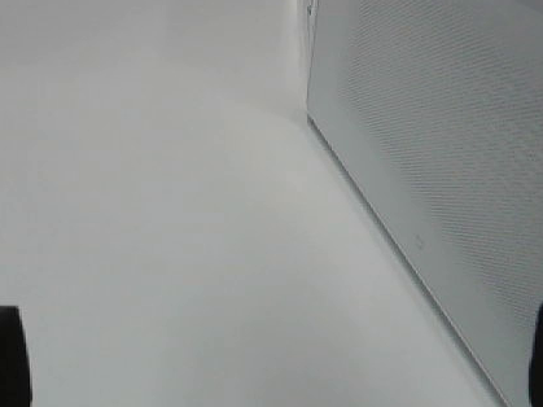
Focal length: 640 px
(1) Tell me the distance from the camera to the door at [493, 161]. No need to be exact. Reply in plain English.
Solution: From the lens, the door at [493, 161] is about 13 in away.
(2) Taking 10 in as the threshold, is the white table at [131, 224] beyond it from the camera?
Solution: yes
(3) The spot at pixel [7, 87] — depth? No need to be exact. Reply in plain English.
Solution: From the viewpoint of this photo, the spot at pixel [7, 87] is 22 in away.
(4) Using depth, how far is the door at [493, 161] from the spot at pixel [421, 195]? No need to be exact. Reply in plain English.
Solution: The real-world distance between the door at [493, 161] and the spot at pixel [421, 195] is approximately 3 in.
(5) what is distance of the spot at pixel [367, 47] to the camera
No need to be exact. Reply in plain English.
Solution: Along the camera's viewing axis, the spot at pixel [367, 47] is 16 in out.
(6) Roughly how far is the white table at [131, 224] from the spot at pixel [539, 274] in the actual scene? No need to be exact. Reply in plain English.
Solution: The estimated distance from the spot at pixel [539, 274] to the white table at [131, 224] is 11 in.
